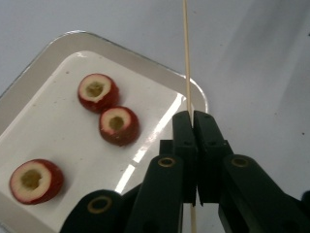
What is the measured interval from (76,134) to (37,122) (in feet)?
0.12

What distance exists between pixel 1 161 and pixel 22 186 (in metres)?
0.05

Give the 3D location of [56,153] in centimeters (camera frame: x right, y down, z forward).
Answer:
(-7.6, 2.9, 16.9)

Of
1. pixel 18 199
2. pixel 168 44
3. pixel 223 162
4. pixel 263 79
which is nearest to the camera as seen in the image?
pixel 223 162

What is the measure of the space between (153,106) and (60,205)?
10.0 centimetres

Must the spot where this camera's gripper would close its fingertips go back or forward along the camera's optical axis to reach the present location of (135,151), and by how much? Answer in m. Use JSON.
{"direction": "forward", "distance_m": 0.051}

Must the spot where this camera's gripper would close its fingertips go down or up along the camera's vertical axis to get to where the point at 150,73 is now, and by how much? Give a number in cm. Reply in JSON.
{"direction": "up", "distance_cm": 4.4}

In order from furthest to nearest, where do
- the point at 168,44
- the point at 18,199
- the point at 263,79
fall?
the point at 168,44, the point at 263,79, the point at 18,199

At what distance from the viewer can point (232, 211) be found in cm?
6.7

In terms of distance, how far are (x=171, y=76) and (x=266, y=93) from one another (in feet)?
0.27

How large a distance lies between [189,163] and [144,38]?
159 millimetres

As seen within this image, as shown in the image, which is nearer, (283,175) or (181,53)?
(283,175)

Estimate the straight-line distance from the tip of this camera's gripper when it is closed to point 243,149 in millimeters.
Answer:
70

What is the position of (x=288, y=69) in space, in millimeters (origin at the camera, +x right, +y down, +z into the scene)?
(117, -41, 177)

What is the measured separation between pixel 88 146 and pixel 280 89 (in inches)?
6.48

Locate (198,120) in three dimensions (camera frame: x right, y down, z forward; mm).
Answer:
(19, 2, 91)

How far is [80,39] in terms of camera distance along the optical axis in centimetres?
19.2

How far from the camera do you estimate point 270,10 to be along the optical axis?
0.658 feet

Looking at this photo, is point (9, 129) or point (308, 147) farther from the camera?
point (9, 129)

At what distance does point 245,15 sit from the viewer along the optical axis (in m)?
0.20

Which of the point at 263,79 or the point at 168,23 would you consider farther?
the point at 168,23

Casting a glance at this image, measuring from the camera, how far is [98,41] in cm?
18.7

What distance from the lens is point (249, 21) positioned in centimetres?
19.8

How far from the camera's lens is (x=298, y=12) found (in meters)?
0.20

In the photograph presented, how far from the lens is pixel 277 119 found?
16.2cm

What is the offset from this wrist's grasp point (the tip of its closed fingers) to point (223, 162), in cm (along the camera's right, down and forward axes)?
(0.5, 0.8, -4.4)

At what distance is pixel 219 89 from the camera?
6.97 inches
